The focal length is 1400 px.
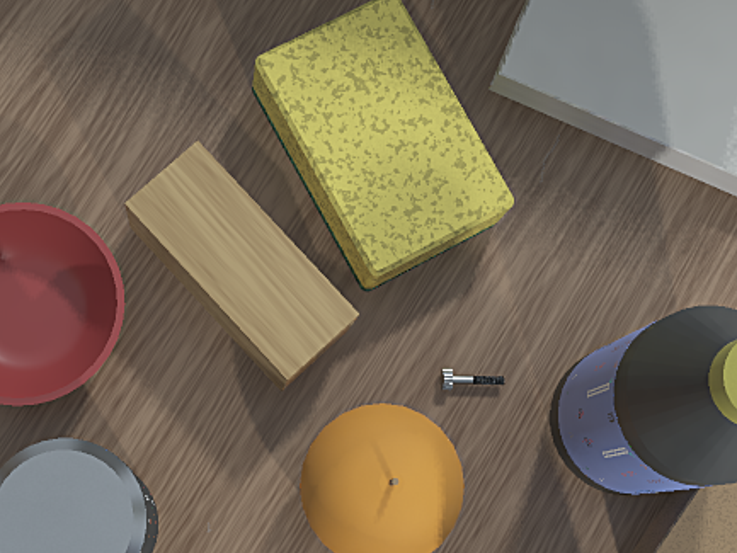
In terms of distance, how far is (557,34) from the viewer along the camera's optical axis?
610 mm

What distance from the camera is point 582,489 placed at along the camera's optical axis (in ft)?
1.957

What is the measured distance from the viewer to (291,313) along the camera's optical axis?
55.2 cm

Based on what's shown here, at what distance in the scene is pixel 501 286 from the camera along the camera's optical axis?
609 millimetres

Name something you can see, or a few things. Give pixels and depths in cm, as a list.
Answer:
- bottle (681, 404): 47.4 cm
- bolt (467, 380): 59.3 cm

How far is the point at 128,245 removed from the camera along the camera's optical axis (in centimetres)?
59.3

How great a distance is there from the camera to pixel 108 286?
1.868ft

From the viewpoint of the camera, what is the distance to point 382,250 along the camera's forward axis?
566 mm

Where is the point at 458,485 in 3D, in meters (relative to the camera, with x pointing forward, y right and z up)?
(0.544, 0.035, -0.081)

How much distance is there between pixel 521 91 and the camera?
0.612 m

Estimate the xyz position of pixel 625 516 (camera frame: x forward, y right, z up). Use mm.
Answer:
(597, 109, -102)

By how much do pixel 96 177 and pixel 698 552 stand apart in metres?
0.295
